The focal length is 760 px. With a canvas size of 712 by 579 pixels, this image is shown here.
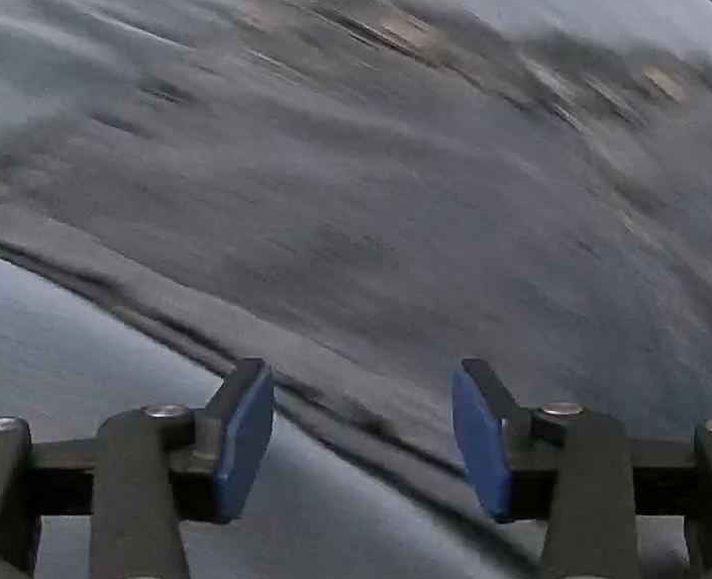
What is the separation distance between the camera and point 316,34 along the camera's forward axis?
423 mm

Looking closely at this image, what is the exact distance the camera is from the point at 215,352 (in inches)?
8.33

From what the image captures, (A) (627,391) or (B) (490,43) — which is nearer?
(A) (627,391)

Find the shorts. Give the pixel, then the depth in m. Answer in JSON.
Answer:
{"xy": [467, 206], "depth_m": 0.329}

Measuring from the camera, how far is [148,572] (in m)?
0.07

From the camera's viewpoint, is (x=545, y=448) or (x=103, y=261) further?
(x=103, y=261)

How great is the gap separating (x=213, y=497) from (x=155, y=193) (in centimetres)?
19.6

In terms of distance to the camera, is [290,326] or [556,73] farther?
[556,73]

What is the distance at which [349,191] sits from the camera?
31.6cm

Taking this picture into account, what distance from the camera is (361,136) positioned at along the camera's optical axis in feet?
1.15

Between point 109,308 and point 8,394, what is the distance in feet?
0.18

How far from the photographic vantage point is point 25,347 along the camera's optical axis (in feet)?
0.53

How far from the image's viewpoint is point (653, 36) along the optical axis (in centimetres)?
54.0

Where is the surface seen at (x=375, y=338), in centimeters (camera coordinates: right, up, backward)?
(0.7, -1.7, -25.8)

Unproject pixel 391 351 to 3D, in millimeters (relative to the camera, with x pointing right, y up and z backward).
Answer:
(12, -21, -256)

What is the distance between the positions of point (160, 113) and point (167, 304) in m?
0.14

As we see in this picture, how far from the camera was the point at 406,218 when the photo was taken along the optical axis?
0.31m

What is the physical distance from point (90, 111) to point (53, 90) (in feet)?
0.07
